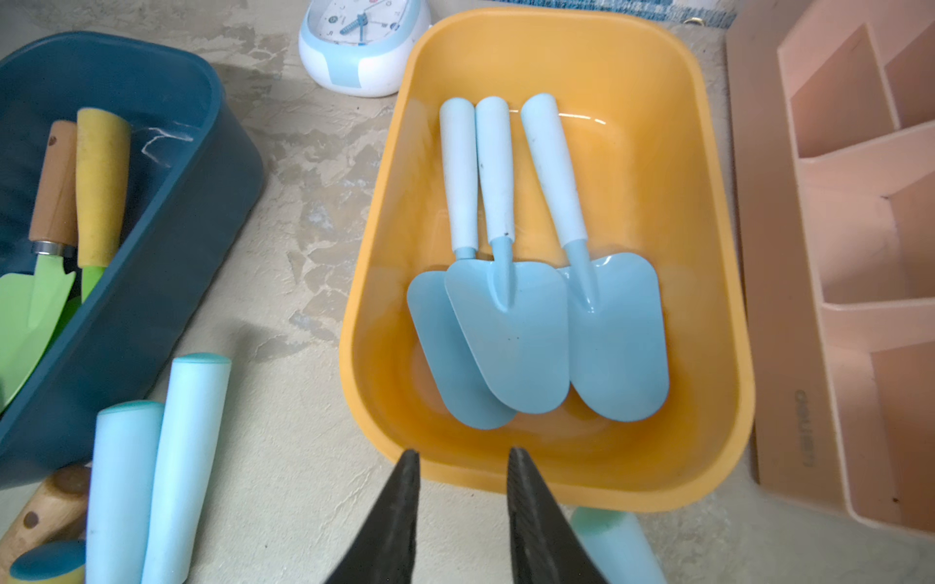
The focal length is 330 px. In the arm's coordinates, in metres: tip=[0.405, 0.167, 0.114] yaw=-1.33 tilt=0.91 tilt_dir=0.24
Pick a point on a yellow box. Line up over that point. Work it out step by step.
Yellow box: at (703, 212)
Going straight down, the gripper lands at: (463, 472)
Error right in the picture ≈ 0.116 m
Error up in the picture ≈ 0.106 m
Picture right, in the arm's axes = (cos(yaw), sin(yaw)) = (cos(-1.33), sin(-1.33)) = (0.238, -0.971)
Picture up, in the arm's axes = (-sin(yaw), cos(yaw)) = (0.971, 0.238)
Move = error right * picture right + error up * picture up = 0.116 * (0.238, -0.971) + 0.106 * (0.971, 0.238) = (0.131, -0.087) m
New position = tip + move = (0.405, 0.167) + (0.131, -0.087) = (0.536, 0.080) m
Length of the move = sqrt(0.131^2 + (-0.087)^2) = 0.157 m
Already lined up (within 0.02 m)? 0.157 >= 0.02, so no
